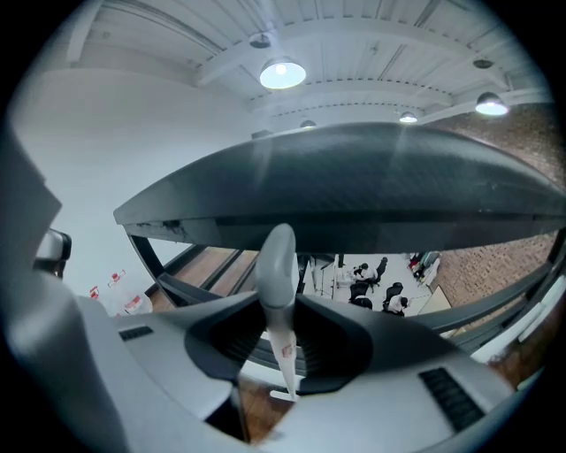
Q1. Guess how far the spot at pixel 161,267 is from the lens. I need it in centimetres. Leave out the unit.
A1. 31.7

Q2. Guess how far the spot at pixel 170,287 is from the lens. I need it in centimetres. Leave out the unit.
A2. 27.5

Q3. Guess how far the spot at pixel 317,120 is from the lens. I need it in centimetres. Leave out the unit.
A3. 395.2

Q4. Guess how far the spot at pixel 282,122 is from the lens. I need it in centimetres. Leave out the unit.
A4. 419.4

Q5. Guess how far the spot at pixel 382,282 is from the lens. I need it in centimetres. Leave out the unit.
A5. 393.1

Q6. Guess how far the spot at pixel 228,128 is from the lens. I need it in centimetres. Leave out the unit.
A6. 235.3

